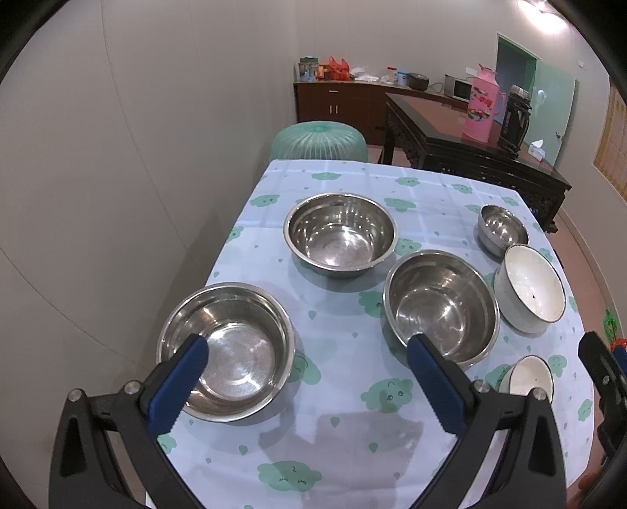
**Question:** Is the separation between the green stool seen at <319, 140> and the camera under 3 m?
**Answer:** yes

**Question:** What's nearer the camera in this picture, the point at <332, 367> or the point at <209, 265>?
**Answer:** the point at <332, 367>

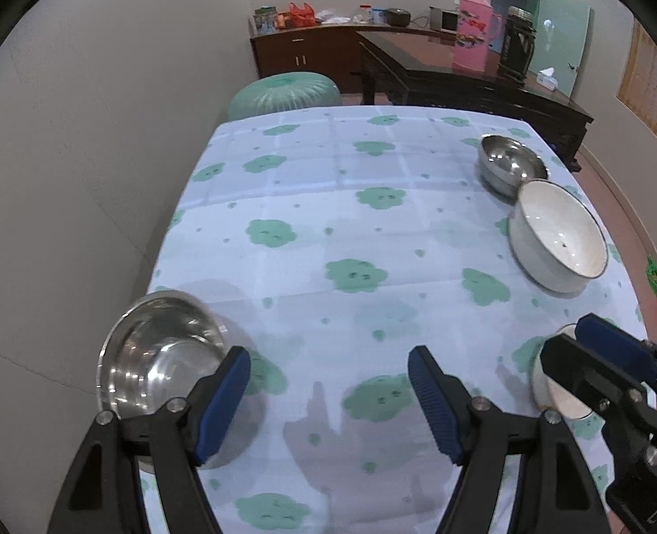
**Question:** Is the separation between the point at <306, 128> and the camera under 1.1 m?
**Answer:** yes

**Question:** What's nearer the camera in this picture, the point at <357, 503> or the green stool seen at <284, 94>?
**Answer:** the point at <357, 503>

